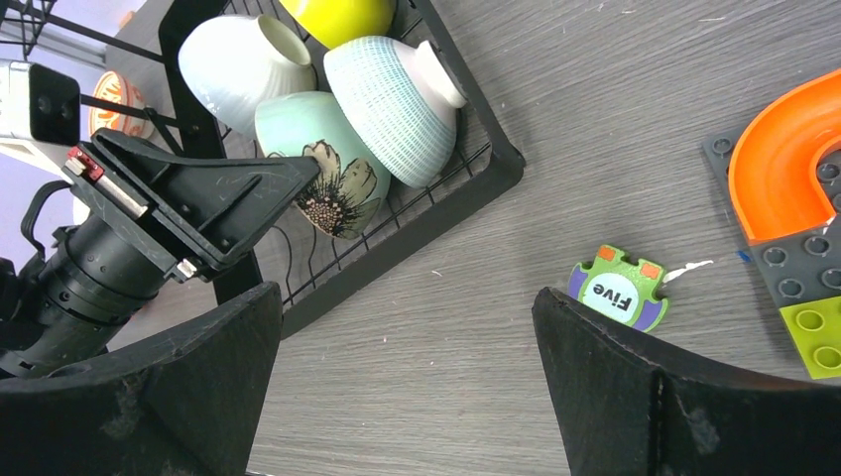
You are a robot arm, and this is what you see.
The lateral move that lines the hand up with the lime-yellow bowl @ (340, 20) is 5 centimetres to the left.
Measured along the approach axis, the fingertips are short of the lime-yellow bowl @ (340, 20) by 24 centimetres.
